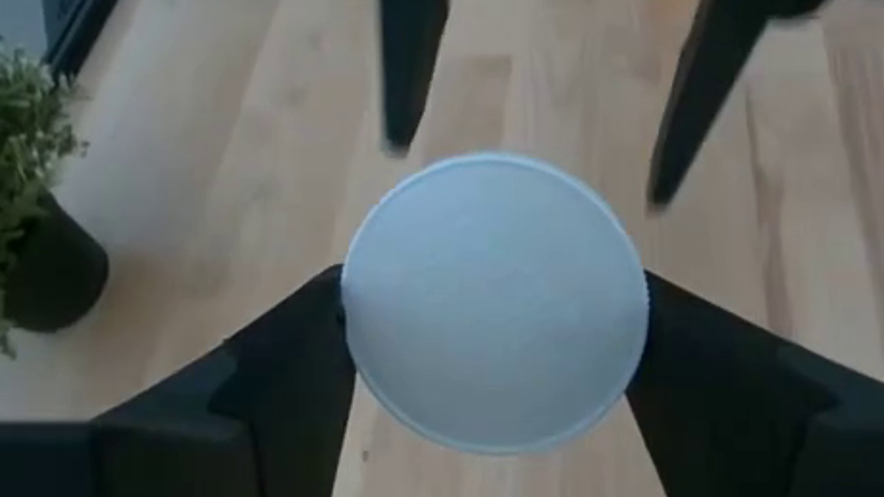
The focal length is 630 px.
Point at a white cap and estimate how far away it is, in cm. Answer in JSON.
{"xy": [495, 287], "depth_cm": 9.2}
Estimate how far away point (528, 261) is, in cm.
9.2
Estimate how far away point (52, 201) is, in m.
0.35
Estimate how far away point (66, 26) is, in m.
0.50
